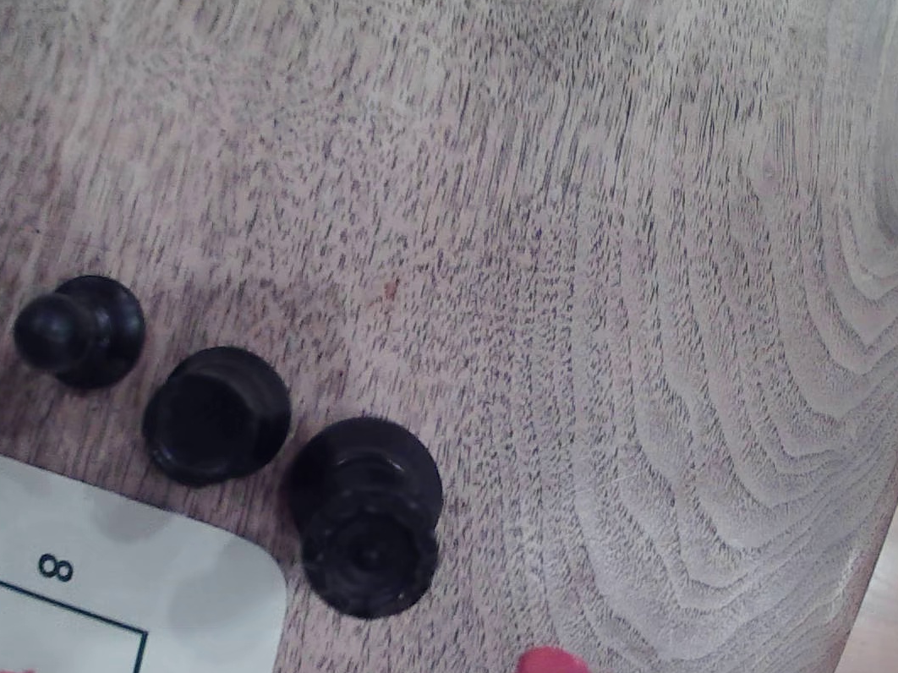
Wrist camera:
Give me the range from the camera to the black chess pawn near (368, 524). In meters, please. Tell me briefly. Looks like 0.123 metres.
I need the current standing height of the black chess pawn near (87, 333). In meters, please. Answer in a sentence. Its top is 0.029 metres up.
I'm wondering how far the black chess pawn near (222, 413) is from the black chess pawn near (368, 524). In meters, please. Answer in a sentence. That's roughly 0.027 metres.
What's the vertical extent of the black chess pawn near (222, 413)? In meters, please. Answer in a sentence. I'd say 0.033 metres.
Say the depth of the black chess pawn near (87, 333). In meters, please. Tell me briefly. Depth: 0.141 metres.
